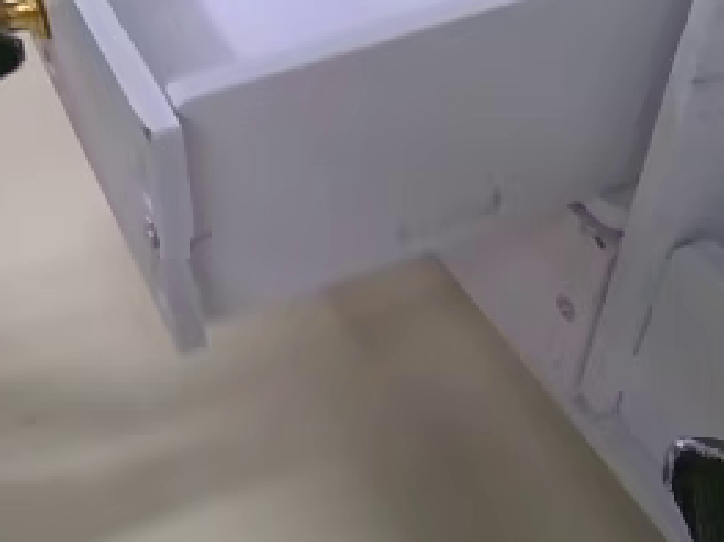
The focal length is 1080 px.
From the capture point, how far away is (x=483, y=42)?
15.9 cm

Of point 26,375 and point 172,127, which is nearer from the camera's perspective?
point 172,127

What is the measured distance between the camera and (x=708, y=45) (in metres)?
0.169

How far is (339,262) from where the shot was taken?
0.174 m

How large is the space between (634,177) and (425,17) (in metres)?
0.062

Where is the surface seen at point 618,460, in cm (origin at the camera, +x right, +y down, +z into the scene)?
(5.3, 4.0, 23.1)

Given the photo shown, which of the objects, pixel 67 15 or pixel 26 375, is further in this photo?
pixel 26 375

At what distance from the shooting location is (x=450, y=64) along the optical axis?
0.158m

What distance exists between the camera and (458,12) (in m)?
0.155

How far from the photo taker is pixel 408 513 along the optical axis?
0.232 meters

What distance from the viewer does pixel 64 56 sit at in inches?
7.59

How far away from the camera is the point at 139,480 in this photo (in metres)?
0.237

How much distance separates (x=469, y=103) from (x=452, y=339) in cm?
10.9

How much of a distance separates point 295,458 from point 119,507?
0.135ft

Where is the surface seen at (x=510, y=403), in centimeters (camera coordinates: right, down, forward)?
(3.3, 3.1, 25.3)

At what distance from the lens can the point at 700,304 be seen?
196mm

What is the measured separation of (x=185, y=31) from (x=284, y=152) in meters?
0.082

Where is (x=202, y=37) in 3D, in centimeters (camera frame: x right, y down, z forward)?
(-3.3, -4.7, 22.3)

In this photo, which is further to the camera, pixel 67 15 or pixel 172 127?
pixel 67 15

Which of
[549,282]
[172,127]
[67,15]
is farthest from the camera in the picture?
[549,282]

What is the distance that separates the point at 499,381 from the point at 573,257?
50mm

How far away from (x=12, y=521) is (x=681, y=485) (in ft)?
0.552

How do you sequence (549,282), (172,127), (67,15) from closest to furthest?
(172,127) < (67,15) < (549,282)
